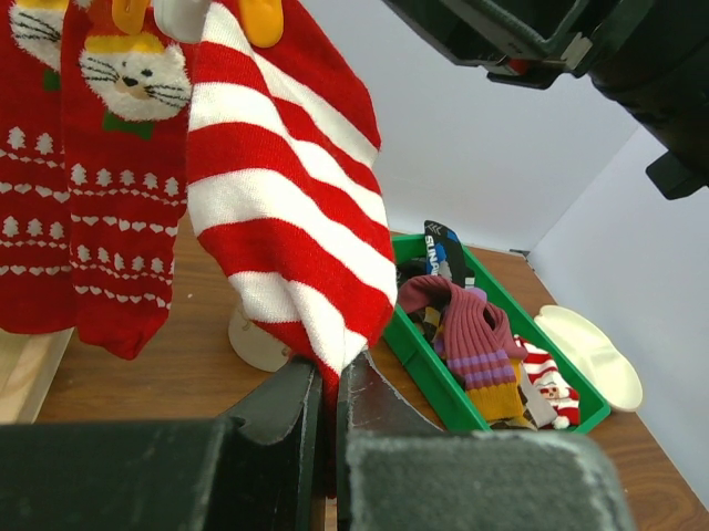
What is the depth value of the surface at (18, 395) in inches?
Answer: The depth is 12 inches.
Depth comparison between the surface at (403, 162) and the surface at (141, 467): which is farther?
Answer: The surface at (403, 162) is further away.
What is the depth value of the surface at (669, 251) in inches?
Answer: I'd estimate 30 inches.
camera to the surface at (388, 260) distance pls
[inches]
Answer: That's 5 inches.
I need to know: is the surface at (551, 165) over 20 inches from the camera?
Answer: yes
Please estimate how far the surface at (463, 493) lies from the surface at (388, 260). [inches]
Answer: That's roughly 4 inches.
